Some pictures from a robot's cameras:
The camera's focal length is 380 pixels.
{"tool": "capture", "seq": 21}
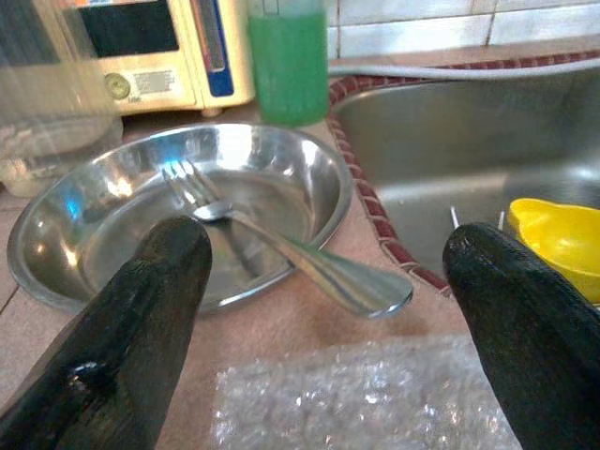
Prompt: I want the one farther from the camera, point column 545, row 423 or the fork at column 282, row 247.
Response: the fork at column 282, row 247

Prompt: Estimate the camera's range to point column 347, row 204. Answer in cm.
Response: around 18.2 centimeters

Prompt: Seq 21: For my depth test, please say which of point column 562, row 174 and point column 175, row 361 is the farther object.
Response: point column 562, row 174

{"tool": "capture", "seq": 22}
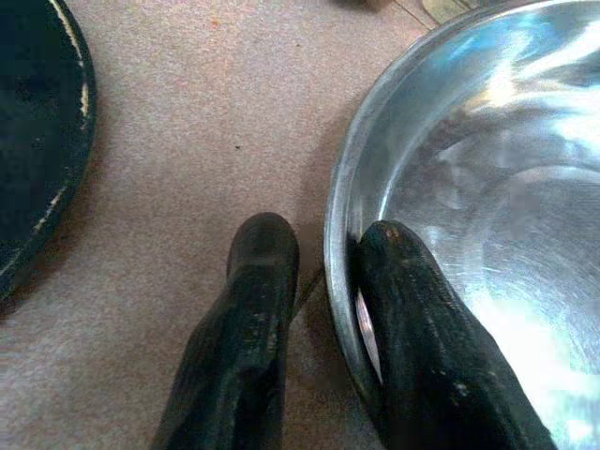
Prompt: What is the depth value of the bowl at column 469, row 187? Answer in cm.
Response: around 12.2 centimeters

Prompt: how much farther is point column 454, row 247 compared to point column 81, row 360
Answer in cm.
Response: around 2.8 centimeters

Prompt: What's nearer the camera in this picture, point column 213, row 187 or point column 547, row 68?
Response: point column 213, row 187

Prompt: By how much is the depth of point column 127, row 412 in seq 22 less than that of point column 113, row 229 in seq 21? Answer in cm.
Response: 13.8 centimeters

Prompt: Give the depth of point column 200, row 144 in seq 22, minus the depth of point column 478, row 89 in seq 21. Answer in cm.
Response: -29.3 centimeters

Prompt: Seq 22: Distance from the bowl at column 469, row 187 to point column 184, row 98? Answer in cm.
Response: around 9.7 centimeters

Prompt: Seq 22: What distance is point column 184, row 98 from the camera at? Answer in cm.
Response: around 12.2 centimeters

